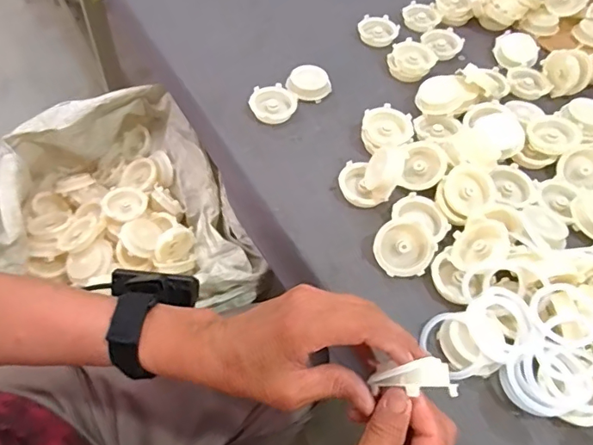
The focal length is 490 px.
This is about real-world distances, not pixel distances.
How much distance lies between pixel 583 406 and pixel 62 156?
27.36 inches

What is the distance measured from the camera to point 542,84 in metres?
0.667

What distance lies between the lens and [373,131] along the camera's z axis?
58.3 cm

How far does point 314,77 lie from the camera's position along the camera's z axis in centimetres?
63.6

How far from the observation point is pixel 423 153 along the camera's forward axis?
0.557 meters

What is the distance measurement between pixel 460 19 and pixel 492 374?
542 mm

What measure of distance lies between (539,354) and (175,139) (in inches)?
22.10

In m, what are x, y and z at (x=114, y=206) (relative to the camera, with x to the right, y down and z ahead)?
(-0.254, -0.023, 0.674)

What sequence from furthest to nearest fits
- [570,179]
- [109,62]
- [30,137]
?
[109,62]
[30,137]
[570,179]

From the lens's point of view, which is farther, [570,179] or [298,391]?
[570,179]

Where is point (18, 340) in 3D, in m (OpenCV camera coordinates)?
(-0.193, 0.081, 0.336)

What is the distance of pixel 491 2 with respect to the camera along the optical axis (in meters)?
0.707

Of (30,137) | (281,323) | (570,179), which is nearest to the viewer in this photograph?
(281,323)

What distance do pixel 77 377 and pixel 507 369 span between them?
0.409m

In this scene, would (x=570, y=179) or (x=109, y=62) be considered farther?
(x=109, y=62)

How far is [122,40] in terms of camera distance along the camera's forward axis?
1534 millimetres

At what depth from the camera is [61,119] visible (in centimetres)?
67.1

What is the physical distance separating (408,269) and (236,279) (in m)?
0.197

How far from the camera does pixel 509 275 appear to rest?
1.604 feet

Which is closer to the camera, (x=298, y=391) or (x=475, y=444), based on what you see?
(x=298, y=391)

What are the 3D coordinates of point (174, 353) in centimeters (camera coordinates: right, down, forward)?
(-8.4, 9.0, 33.8)

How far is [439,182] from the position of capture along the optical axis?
536mm

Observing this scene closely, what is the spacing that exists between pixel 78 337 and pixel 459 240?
1.192ft
